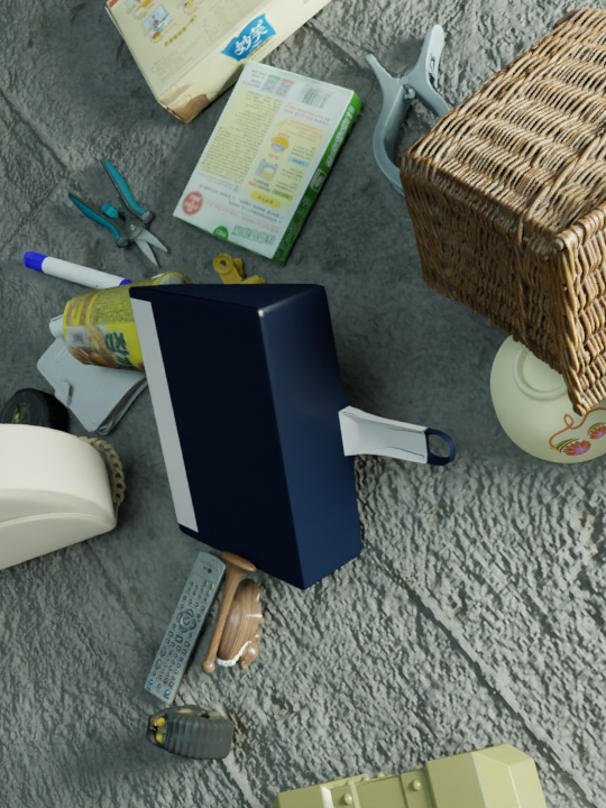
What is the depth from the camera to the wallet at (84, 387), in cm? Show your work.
Opposite edges: (45, 350), (127, 410)
Real size across the view ≈ 10.1 cm
Apparent size = √((127 - 45)² + (410 - 350)²) = 102 px
Focal length ≈ 1030 px
Depth = focal length · real size / apparent size = 1030 · 10.1 / 102 = 102.0 cm
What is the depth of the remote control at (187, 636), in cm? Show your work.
Opposite edges: (214, 554), (157, 697)
Real size across the view ≈ 13.7 cm
Apparent size = √((214 - 157)² + (697 - 554)²) = 154 px
Depth = focal length · real size / apparent size = 1030 · 13.7 / 154 = 91.6 cm
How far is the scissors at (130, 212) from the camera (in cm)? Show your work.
Opposite edges: (80, 195), (154, 270)
Real size across the view ≈ 10.8 cm
Apparent size = √((154 - 80)² + (270 - 195)²) = 105 px
Depth = focal length · real size / apparent size = 1030 · 10.8 / 105 = 105.9 cm
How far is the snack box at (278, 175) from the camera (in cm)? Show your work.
Opposite edges: (308, 77), (229, 242)
Real size across the view ≈ 17.3 cm
Apparent size = √((308 - 229)² + (242 - 77)²) = 183 px
Depth = focal length · real size / apparent size = 1030 · 17.3 / 183 = 97.4 cm
